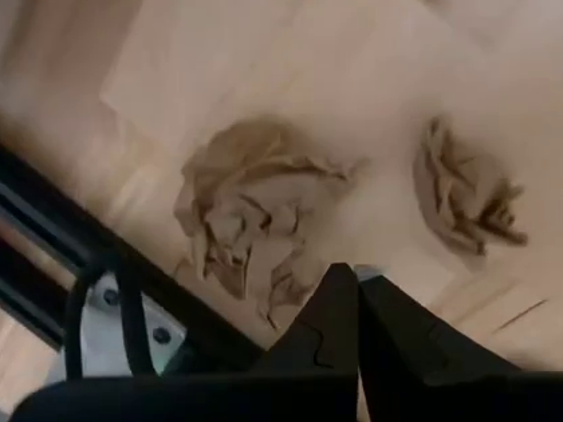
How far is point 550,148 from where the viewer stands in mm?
153

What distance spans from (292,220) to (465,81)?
0.088 metres

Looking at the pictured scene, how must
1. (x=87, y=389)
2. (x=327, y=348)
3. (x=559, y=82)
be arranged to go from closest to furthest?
(x=87, y=389) → (x=327, y=348) → (x=559, y=82)

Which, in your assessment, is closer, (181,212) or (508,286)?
(508,286)

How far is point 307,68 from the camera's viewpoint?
0.172 metres

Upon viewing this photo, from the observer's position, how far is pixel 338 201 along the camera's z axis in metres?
0.187

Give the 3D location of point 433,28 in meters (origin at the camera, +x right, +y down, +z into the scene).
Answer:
(0.055, -0.066, 0.153)

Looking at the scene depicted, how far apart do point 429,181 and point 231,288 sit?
0.109 meters

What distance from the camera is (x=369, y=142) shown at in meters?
0.174

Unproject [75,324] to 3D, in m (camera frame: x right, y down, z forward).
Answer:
(-0.102, 0.057, 0.224)

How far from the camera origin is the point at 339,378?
0.035 metres

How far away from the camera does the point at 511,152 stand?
15.8cm

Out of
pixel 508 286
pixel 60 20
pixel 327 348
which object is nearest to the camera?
pixel 327 348

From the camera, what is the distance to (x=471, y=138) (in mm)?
161

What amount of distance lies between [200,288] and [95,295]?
0.052 m

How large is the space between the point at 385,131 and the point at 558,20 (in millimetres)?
70

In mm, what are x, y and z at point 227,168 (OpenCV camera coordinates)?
(-23, -19, 191)

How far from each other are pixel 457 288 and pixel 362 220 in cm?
5.1

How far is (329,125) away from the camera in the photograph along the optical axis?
17.7cm

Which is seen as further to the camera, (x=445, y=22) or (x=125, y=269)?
(x=125, y=269)

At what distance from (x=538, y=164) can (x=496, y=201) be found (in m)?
0.020

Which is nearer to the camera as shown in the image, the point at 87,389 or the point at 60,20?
the point at 87,389

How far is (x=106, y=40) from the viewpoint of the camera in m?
0.198
